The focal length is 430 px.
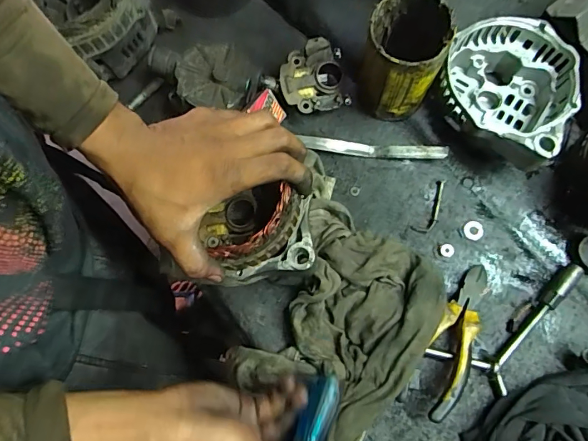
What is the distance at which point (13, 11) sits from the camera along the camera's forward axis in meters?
0.284

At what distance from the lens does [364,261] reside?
0.408m

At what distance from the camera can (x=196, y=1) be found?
541mm

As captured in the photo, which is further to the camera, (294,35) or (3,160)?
(294,35)

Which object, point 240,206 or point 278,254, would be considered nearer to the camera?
point 278,254

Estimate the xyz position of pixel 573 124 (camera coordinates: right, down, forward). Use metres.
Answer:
(0.306, -0.104, 0.488)

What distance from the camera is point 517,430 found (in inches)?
14.94

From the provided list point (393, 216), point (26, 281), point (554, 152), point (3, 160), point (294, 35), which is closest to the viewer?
point (3, 160)

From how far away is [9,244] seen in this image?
11.52 inches

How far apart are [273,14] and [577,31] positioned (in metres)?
0.320

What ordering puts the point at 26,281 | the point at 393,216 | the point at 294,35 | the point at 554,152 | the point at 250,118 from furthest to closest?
1. the point at 294,35
2. the point at 393,216
3. the point at 554,152
4. the point at 250,118
5. the point at 26,281

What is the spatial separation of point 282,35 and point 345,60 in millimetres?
80

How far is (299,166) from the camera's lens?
347mm

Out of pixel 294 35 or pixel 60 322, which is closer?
pixel 60 322

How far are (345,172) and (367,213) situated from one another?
0.173ft

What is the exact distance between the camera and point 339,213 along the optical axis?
0.455 metres

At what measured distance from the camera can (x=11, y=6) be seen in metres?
0.285

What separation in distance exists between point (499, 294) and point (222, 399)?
296 mm

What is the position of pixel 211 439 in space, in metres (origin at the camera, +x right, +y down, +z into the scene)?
(-0.058, 0.152, 0.293)

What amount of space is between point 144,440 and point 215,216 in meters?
0.208

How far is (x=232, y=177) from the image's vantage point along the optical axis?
33.1 centimetres

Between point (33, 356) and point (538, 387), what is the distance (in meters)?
0.452

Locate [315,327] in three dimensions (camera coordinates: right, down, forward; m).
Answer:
(0.019, 0.101, 0.402)
